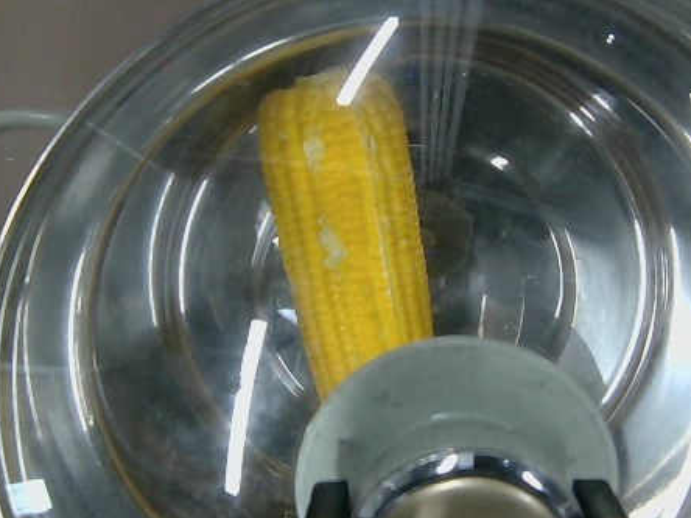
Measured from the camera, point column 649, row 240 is 24.6 cm away.
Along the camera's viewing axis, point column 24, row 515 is 19.6 cm out.
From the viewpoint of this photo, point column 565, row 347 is 29.9 cm away.
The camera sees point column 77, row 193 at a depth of 19.0 cm.
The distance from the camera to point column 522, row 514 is 12.6 cm.
